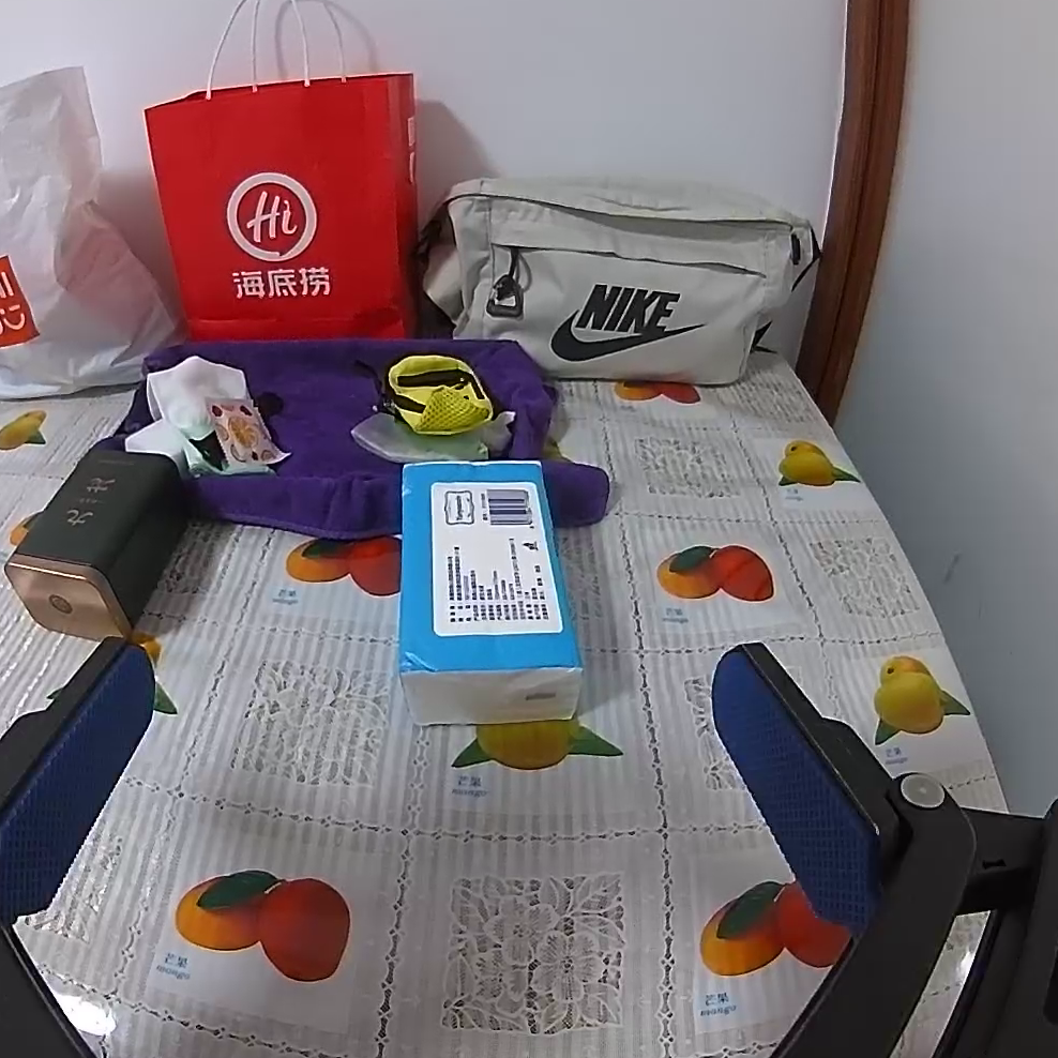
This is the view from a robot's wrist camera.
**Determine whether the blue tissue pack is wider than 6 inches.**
nope

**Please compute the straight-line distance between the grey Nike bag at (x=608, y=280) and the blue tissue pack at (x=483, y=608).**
13.8 inches

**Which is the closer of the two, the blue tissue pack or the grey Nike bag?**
the blue tissue pack

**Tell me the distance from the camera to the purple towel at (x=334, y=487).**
17.1 inches

